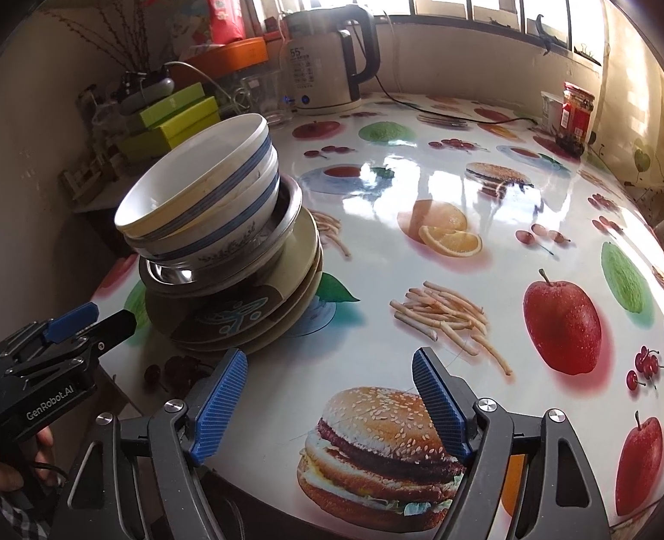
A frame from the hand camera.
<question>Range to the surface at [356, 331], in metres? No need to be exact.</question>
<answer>0.17 m</answer>
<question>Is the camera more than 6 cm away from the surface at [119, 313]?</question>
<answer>yes</answer>
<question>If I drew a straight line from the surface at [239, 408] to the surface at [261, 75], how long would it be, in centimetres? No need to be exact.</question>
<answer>52 cm</answer>
